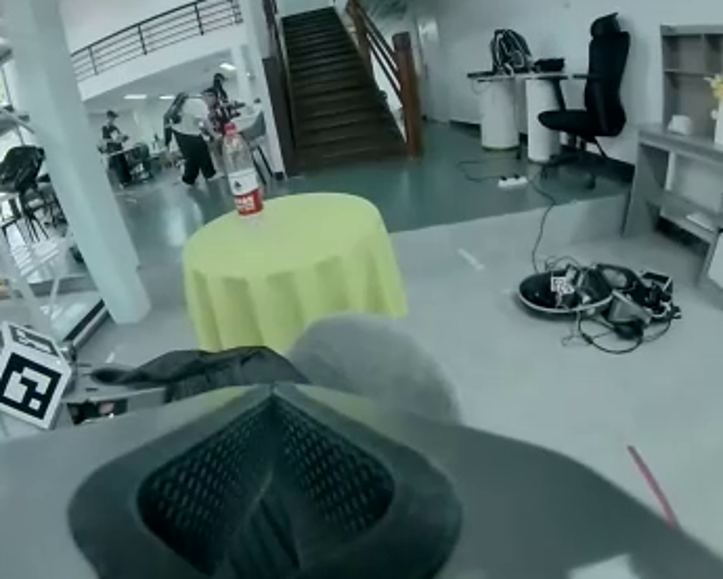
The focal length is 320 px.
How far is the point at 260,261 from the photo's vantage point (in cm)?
72.4

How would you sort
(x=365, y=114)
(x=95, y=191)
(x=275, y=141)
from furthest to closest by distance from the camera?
(x=365, y=114) > (x=275, y=141) > (x=95, y=191)

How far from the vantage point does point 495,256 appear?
194.1cm

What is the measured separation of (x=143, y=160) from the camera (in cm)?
507.7

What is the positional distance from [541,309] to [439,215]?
2.629 ft

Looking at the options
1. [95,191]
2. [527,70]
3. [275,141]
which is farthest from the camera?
[275,141]

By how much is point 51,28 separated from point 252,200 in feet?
5.421

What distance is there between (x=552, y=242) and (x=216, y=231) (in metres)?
1.945

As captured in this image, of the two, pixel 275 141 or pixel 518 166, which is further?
pixel 275 141

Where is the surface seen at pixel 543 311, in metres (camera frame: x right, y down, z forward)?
(0.883, 0.125, 1.533)

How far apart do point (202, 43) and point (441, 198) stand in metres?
6.004

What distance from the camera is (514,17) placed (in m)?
2.511

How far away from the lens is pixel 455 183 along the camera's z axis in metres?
2.369

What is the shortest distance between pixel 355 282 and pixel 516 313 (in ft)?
3.652

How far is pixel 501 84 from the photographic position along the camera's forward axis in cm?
268.0

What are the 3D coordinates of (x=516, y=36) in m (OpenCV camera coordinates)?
(1.500, -2.086, 2.236)

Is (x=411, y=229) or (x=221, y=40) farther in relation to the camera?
(x=221, y=40)

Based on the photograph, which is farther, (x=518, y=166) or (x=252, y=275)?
(x=518, y=166)

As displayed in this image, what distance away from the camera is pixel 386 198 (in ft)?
7.483

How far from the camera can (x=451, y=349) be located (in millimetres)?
1434

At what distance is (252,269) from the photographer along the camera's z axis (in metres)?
0.696

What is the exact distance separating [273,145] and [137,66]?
195.58 inches

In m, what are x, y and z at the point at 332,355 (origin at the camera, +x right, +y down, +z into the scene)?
(-0.037, 0.088, 0.425)
